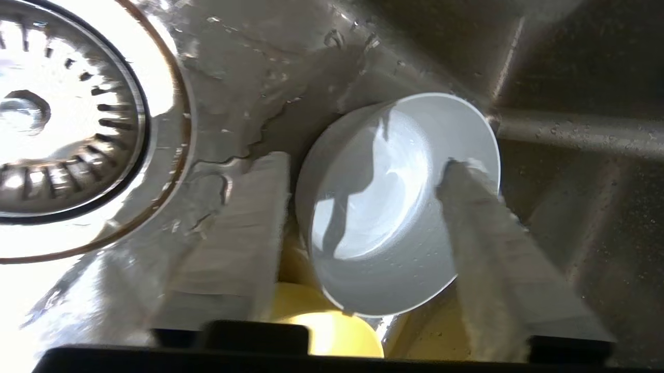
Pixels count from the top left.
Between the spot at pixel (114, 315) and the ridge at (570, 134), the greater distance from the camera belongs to the ridge at (570, 134).
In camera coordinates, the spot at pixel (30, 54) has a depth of 13 cm.
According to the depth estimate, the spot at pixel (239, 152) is 17 cm from the camera.
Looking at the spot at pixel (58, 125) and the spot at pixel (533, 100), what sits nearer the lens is the spot at pixel (58, 125).
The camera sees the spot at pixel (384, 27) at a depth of 19 cm.
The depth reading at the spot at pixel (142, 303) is 17 cm.
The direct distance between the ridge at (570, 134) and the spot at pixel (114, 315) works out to 28 cm.
